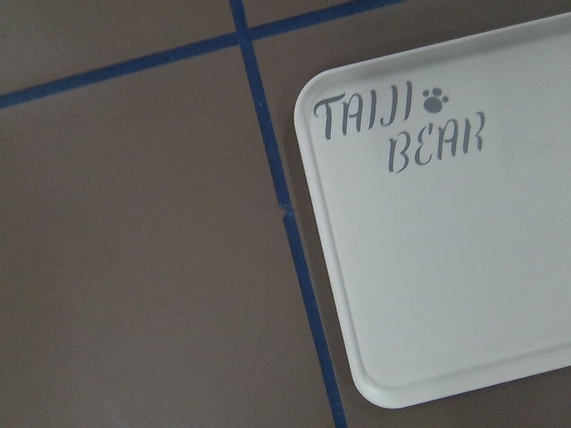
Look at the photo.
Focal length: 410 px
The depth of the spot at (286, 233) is 33 centimeters.
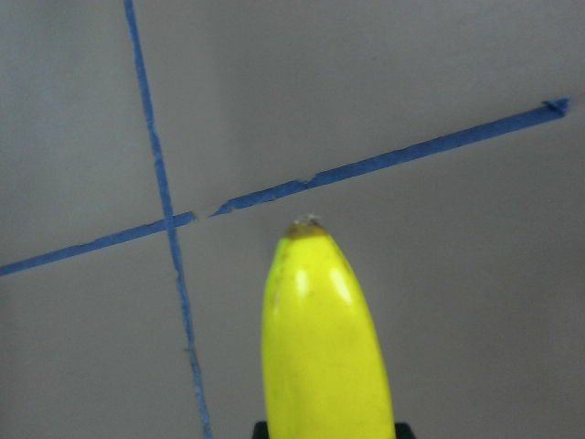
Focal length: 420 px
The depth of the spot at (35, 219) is 43 centimeters.
